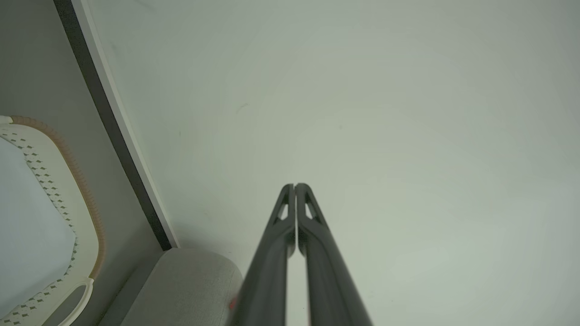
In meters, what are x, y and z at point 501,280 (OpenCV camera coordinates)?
(0.863, 0.444, 0.868)

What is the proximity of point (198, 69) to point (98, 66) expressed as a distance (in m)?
0.229

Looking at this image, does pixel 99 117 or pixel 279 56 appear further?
pixel 99 117

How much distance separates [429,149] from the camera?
58.2cm

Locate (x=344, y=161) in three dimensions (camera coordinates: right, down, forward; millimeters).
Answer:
(148, -30, 611)

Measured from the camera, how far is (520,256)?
78.8 centimetres

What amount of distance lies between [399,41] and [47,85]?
0.728 m

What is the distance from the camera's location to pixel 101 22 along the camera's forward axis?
445 mm

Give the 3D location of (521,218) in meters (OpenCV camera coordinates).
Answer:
(0.751, 0.148, 0.690)

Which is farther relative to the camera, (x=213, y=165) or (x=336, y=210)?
(x=336, y=210)

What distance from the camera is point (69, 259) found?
1.266ft

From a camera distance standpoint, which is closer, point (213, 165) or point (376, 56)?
point (376, 56)

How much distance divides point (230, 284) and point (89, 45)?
67.8 cm

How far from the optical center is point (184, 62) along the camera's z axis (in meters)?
0.487

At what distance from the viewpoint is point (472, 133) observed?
552 mm

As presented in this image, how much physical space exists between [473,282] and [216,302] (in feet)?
3.281

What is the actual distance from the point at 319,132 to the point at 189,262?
52.8 cm

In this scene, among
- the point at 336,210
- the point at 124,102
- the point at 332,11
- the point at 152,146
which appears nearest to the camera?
the point at 332,11

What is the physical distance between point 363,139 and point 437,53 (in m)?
0.238

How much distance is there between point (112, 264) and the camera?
596 millimetres

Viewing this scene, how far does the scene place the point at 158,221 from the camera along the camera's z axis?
0.746 meters

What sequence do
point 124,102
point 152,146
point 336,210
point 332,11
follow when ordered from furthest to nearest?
point 336,210 → point 152,146 → point 124,102 → point 332,11

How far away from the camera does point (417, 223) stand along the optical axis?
28.46 inches
